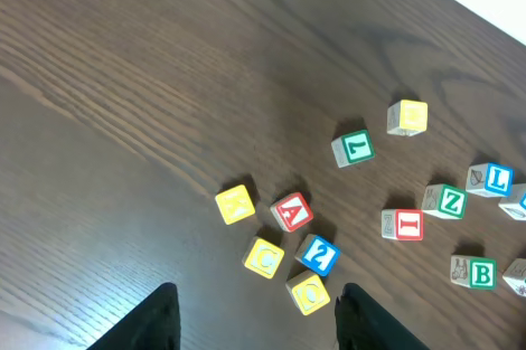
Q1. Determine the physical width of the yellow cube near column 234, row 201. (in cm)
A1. 3.0 cm

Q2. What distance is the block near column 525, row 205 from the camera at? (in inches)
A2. 15.2 in

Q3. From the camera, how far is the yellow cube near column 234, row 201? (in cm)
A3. 34.9 cm

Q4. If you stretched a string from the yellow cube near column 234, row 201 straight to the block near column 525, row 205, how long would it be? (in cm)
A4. 31.2 cm

